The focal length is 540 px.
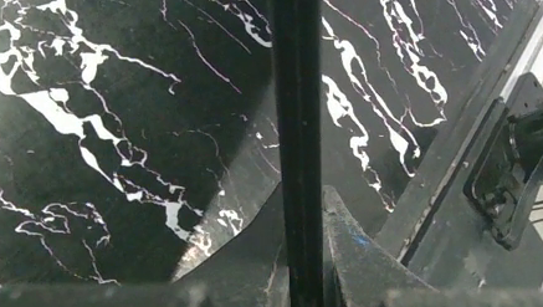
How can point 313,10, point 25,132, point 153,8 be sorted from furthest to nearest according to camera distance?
point 153,8 → point 25,132 → point 313,10

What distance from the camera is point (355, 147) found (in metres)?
0.365

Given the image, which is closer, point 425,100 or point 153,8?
point 153,8

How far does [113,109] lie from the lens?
0.897ft

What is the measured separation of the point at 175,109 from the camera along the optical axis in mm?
293

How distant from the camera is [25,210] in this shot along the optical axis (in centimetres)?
23.8

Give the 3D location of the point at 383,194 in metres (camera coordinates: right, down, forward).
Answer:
(0.078, 0.028, 0.367)

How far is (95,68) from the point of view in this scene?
27.3cm

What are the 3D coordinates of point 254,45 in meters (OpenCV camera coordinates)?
(-0.010, -0.068, 0.337)

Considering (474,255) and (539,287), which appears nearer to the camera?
(474,255)

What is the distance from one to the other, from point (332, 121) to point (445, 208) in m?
0.121

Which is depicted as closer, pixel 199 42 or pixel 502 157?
pixel 199 42

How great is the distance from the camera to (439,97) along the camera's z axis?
0.438 metres

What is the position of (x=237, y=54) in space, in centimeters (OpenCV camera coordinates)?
(-2.0, -6.1, 32.8)

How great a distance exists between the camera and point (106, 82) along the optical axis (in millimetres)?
275

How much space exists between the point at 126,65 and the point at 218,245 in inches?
4.13

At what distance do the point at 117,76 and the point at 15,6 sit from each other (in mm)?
55

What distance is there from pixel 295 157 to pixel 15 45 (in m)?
0.224

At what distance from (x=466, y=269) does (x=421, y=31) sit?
200mm

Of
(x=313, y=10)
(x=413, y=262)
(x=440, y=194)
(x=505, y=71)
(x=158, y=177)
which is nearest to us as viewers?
(x=313, y=10)

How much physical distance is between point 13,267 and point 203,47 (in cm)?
15.2

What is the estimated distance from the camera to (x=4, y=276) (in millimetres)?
227

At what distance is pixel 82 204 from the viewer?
0.828ft
